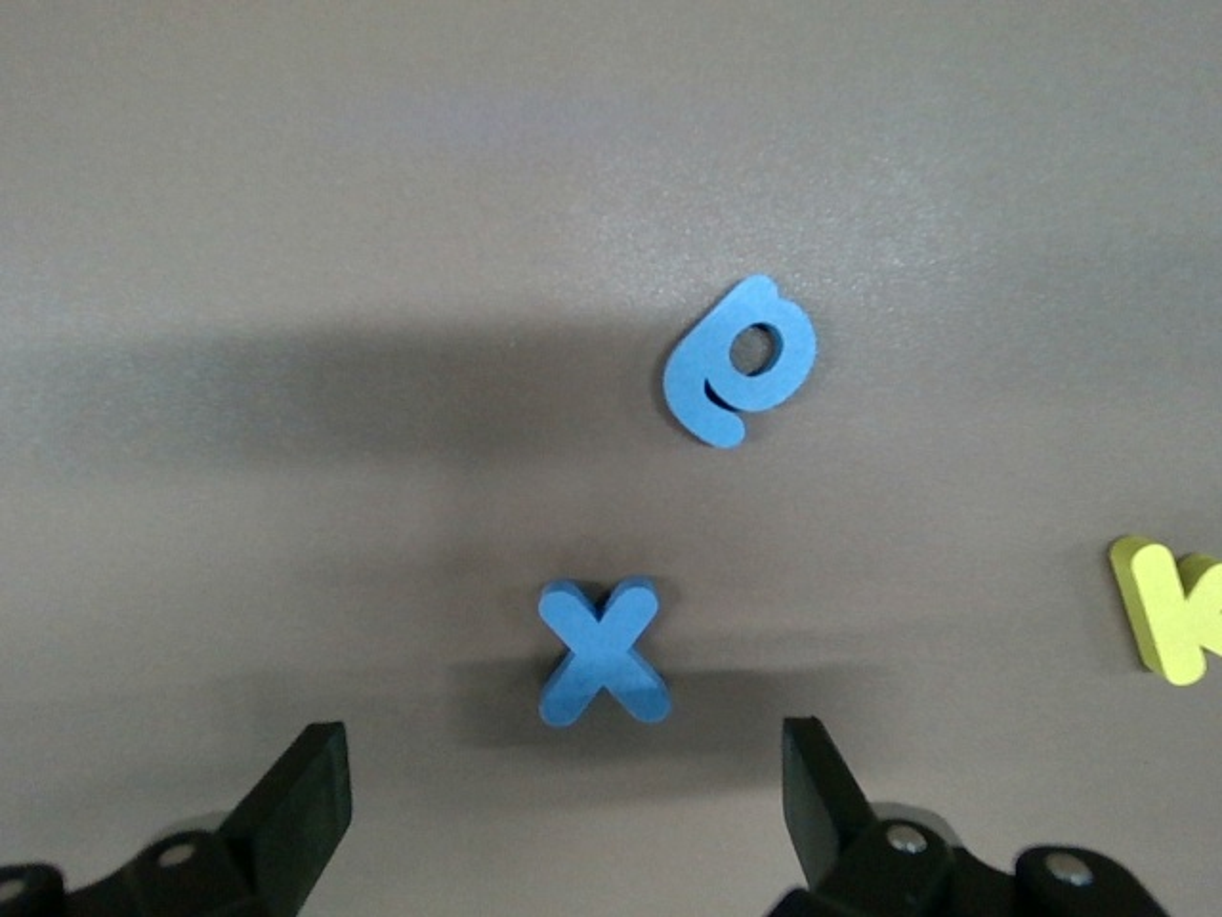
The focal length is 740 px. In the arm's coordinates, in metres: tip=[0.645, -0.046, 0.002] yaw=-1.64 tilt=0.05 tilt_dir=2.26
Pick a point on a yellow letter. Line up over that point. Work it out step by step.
Yellow letter: at (1169, 608)
Going straight down, the gripper lands at: (566, 730)
Error right in the picture ~ 0.129 m
Error up in the picture ~ 0.028 m
Picture right, in the arm's axes = (cos(yaw), sin(yaw)) = (cos(-1.64), sin(-1.64)) = (-0.069, -0.998)
Picture up, in the arm's axes = (-sin(yaw), cos(yaw)) = (0.998, -0.069)
Move = error right * picture right + error up * picture up = 0.129 * (-0.069, -0.998) + 0.028 * (0.998, -0.069) = (0.019, -0.131) m
Target = tip + move = (0.645, -0.046) + (0.019, -0.131) = (0.664, -0.177) m
Distance to move = sqrt(0.019**2 + (-0.131)**2) = 0.132 m
Lined up before the move (within 0.02 m)? 0.132 >= 0.02, so no
